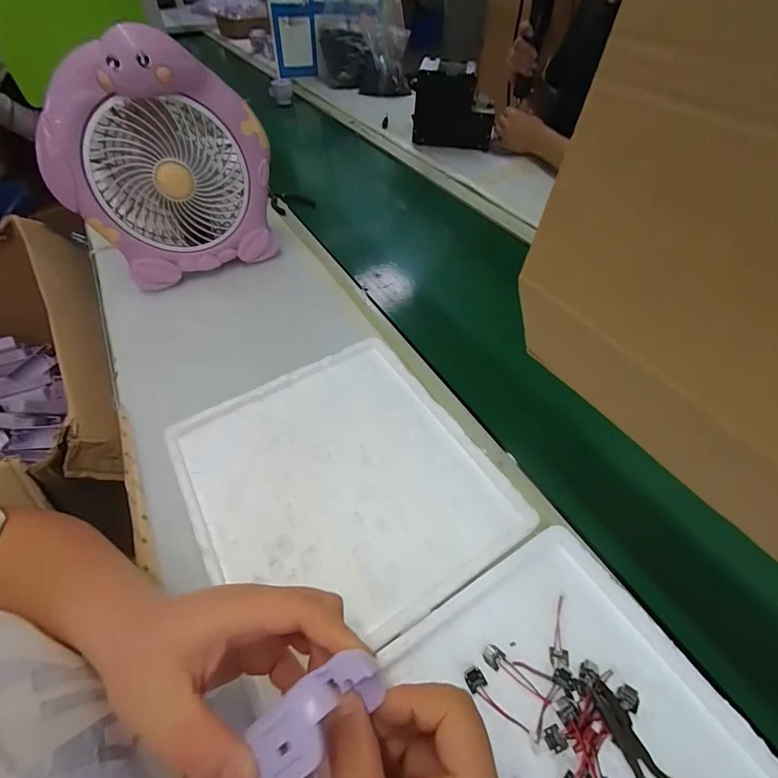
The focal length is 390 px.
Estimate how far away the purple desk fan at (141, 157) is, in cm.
54.4
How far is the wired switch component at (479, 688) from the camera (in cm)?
25.6
